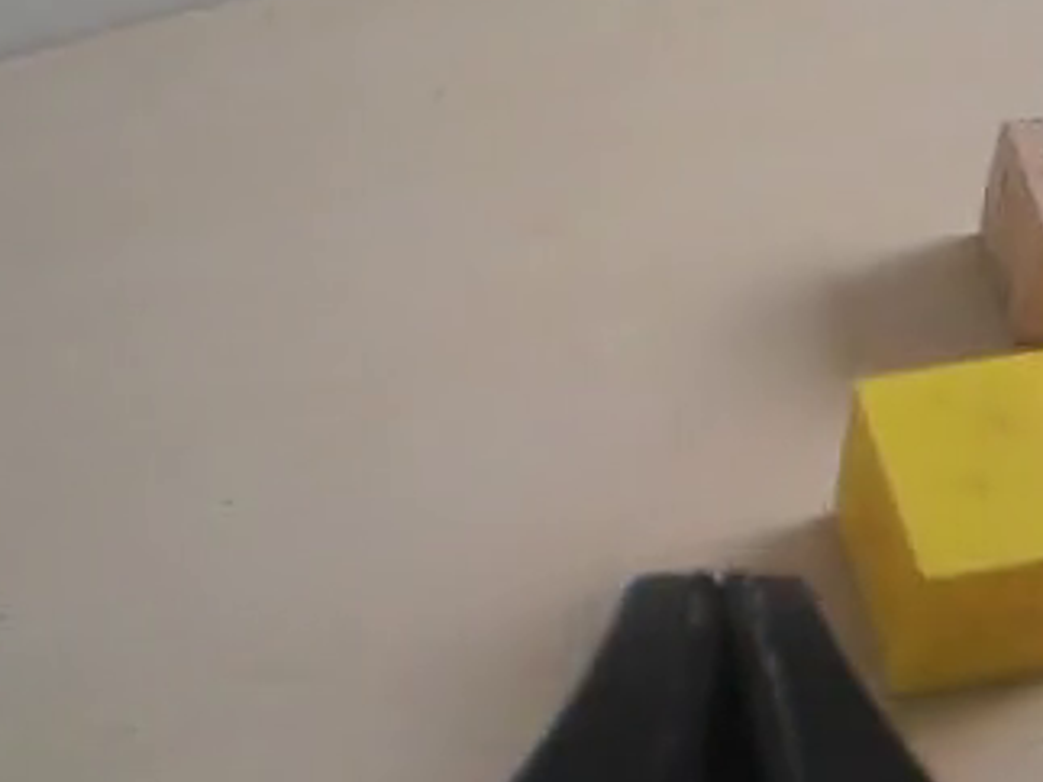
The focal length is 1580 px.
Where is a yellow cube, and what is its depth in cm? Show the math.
Pixel: (999, 528)
Edges: (970, 364), (1024, 673)
Size in pixels = √((1024 − 970)² + (673 − 364)²) = 314 px
Real size ≈ 8.1 cm
Depth = focal length × real size ÷ size in pixels = 1580 × 8.1 ÷ 314 = 40.8 cm
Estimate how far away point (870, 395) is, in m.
0.404
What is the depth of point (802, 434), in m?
0.469
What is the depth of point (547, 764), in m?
0.088
